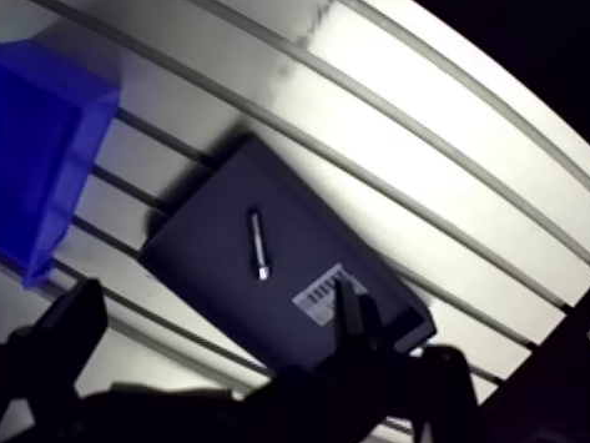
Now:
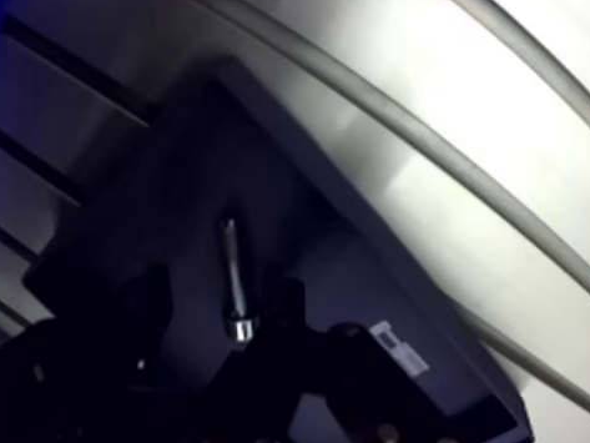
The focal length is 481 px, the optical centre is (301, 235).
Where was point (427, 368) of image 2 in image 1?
[366, 291]
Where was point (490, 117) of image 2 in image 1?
[383, 152]
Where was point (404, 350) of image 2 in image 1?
[351, 280]
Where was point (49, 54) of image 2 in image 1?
[146, 130]
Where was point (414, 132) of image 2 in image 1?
[346, 163]
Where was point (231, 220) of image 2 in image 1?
[255, 213]
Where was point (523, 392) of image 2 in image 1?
[430, 306]
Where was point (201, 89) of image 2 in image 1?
[240, 150]
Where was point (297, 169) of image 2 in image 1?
[288, 186]
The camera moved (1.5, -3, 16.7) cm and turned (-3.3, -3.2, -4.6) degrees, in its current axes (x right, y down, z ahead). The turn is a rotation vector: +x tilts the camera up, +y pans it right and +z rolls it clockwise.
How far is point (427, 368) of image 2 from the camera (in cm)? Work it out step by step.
Match in image 1: (366, 291)
Lens distortion: too large to triangulate
Depth ≈ 20.6 cm
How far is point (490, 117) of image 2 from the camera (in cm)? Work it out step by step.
Match in image 1: (383, 152)
Lens distortion: too large to triangulate
Depth ≈ 15.6 cm
